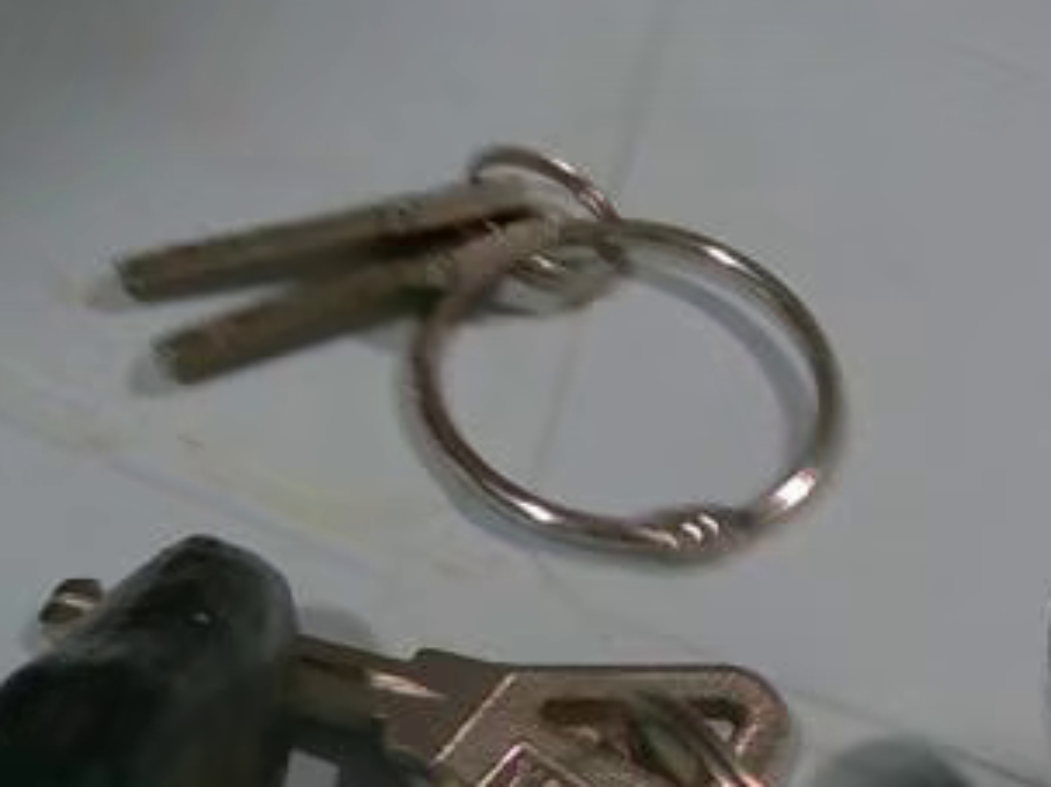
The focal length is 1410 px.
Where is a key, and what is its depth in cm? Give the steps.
Location: (372, 230)
Opposite edges: (122, 286), (529, 197)
Span in pixels = √((529 - 122)² + (286 - 197)²) = 417 px
Actual span ≈ 4.1 cm
Depth = focal length × actual span / span in pixels = 1410 × 4.1 / 417 = 13.9 cm
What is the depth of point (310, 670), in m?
0.11
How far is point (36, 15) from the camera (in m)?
0.16
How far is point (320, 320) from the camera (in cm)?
13.7
